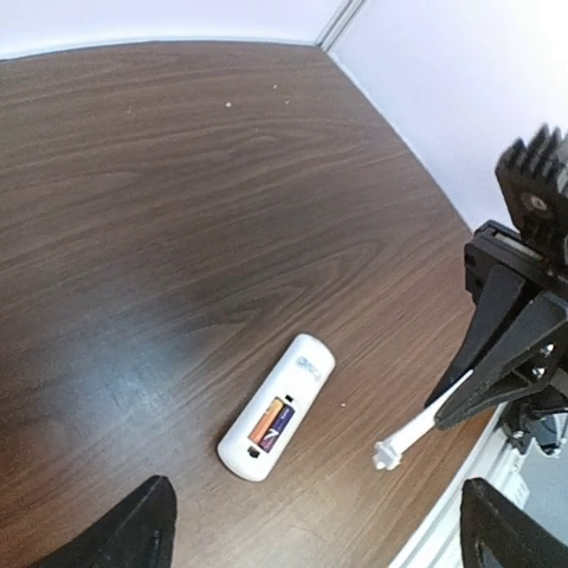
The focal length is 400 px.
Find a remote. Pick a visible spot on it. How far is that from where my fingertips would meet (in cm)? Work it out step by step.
Where the fingertips would meet: pixel (317, 502), depth ≈ 9.3 cm
Remote: pixel (251, 446), depth ≈ 29.0 cm
Ahead = object depth - fingertip depth = 29.0 - 9.3 = 19.7 cm
Right of the fingertips ≈ -4.9 cm
Down from the fingertips ≈ 6.3 cm
Distance = sqrt(ahead^2 + right^2 + down^2) = sqrt(19.7^2 + (-4.9)^2 + 6.3^2) = 21.3 cm
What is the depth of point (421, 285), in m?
0.515
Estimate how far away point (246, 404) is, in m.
0.325
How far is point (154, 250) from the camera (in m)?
0.341
